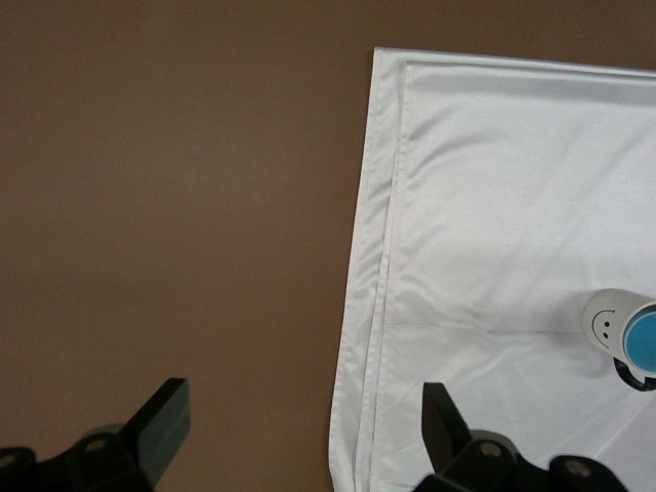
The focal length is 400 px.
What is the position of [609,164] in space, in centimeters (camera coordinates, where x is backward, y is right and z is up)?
(-53.0, 37.5, 11.6)

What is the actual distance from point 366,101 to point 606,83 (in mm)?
314

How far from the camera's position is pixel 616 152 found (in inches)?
20.79

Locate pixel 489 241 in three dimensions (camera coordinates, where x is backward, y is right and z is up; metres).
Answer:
(-0.548, 0.219, 0.012)

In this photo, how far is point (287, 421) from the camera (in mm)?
587

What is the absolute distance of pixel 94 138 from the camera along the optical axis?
0.55 m

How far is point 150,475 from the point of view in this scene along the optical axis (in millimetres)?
122

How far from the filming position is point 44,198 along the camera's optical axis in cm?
56.4

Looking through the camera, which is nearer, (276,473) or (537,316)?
(537,316)

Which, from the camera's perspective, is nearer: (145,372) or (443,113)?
(443,113)

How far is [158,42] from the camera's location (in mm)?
537

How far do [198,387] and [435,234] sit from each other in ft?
1.35

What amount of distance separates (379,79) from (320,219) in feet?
0.67

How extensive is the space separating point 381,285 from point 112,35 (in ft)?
1.66

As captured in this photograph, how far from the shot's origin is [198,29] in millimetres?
533

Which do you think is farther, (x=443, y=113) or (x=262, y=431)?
(x=262, y=431)

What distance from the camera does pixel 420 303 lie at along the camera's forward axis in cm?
56.1

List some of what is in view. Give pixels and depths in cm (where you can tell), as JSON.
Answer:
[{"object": "mug", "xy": [604, 318], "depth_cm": 50.6}, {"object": "cloth", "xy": [492, 204], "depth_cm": 54.2}, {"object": "blue cup", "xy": [645, 343]}]
